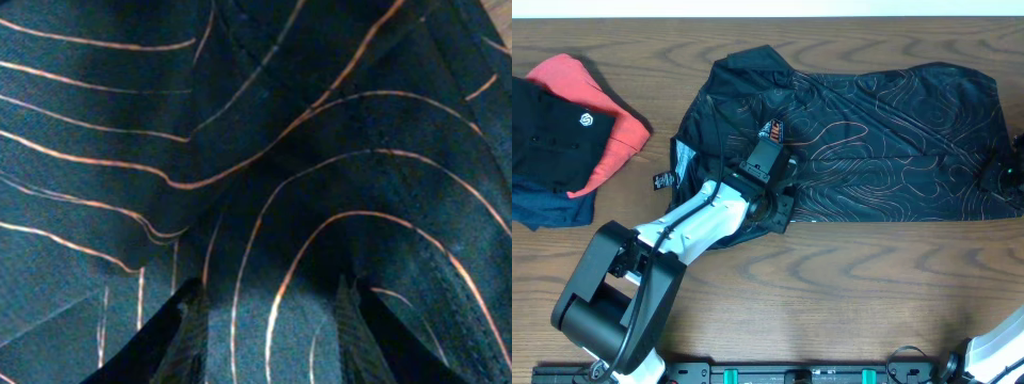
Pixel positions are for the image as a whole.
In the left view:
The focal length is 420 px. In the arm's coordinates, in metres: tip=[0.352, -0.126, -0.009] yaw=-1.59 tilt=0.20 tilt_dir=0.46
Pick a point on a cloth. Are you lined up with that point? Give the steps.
Cloth: pixel (118, 119)
Spot straight below the gripper: (268, 309)
Gap right in the picture ≈ -0.032 m
Gap up in the picture ≈ 0.042 m
Picture right, in the arm's axes = (cos(yaw), sin(yaw)) = (cos(-1.59), sin(-1.59)) = (-0.019, -1.000)
Picture up, in the arm's axes = (-sin(yaw), cos(yaw)) = (1.000, -0.019)
Move = gap right × picture right + gap up × picture up = -0.032 × (-0.019, -1.000) + 0.042 × (1.000, -0.019) = (0.043, 0.031) m
New position = tip + move = (0.352, -0.126) + (0.043, 0.031) = (0.395, -0.095) m
Length of the move = √(0.043² + 0.031²) = 0.053 m
Lined up (within 0.02 m)? 0.053 ≥ 0.02, so no
